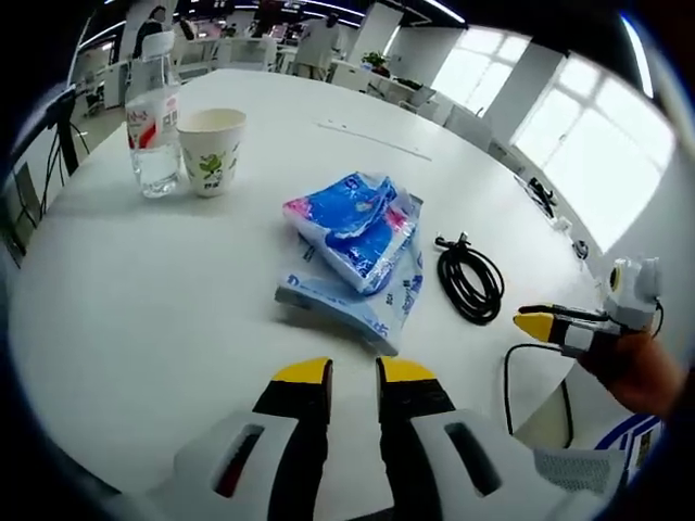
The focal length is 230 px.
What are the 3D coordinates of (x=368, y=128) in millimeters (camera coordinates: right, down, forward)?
(34, -317, 497)

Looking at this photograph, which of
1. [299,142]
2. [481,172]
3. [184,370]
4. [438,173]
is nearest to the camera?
[184,370]

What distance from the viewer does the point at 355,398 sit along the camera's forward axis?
150 mm

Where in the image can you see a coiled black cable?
(470, 280)

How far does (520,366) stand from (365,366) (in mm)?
231

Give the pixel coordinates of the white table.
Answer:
(130, 315)

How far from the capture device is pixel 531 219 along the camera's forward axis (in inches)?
26.42

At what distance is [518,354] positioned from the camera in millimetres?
236

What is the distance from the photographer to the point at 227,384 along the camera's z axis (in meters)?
0.123

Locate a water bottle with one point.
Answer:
(154, 122)

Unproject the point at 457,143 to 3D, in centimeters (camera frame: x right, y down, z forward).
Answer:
(45.0, -50.1, 84.1)

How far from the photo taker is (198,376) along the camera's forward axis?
0.117m

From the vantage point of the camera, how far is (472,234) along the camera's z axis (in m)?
0.362

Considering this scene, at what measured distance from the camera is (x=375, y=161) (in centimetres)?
38.8

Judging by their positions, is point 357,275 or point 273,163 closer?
point 357,275

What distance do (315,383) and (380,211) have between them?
7.47 inches

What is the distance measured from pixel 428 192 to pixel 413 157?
138 millimetres

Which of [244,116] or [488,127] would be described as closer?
[244,116]

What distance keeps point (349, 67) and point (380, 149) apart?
9.440 feet

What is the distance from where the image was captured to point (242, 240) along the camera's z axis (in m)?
0.196
